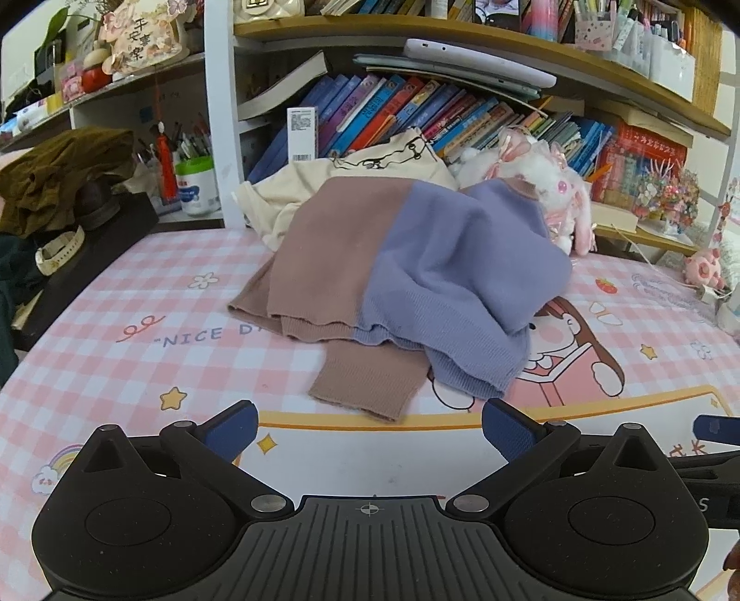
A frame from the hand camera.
<question>how far behind point (466, 484), depth-wise, is the cream garment at (288, 191)? Round it.</question>
<answer>~25 cm.</answer>
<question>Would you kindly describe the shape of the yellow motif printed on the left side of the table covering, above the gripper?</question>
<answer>It is shaped like a five-pointed star.</answer>
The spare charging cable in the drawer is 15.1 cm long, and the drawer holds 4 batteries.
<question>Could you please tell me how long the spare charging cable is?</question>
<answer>15.1 cm long</answer>
<question>What depth does the camera see point (105, 349) at? Round it.</question>
<answer>~29 cm.</answer>
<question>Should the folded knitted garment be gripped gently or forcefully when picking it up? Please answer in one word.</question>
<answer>Gently</answer>
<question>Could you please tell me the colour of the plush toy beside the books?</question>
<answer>The plush toy is white with pink parts.</answer>
<question>Distance from the spot at (138, 295) to the cream garment at (288, 191)? Round it.</question>
<answer>~25 cm.</answer>
